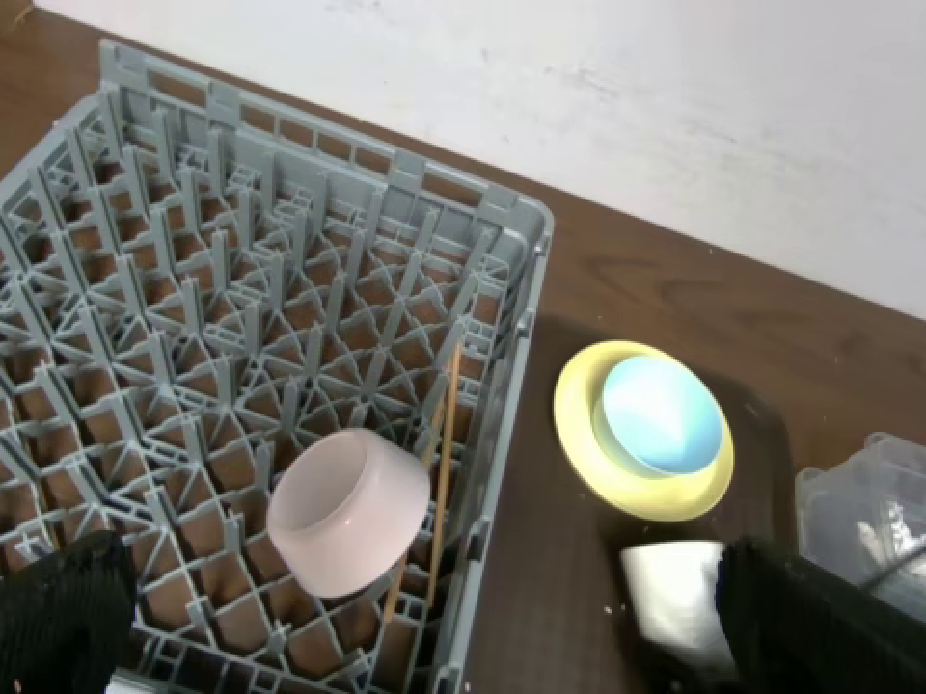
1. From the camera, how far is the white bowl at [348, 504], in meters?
Approximately 0.396 m.
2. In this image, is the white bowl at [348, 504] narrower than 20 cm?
Yes.
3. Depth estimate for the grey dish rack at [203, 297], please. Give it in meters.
Approximately 0.577 m.
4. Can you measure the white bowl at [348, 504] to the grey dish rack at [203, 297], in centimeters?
Approximately 27.8 cm.
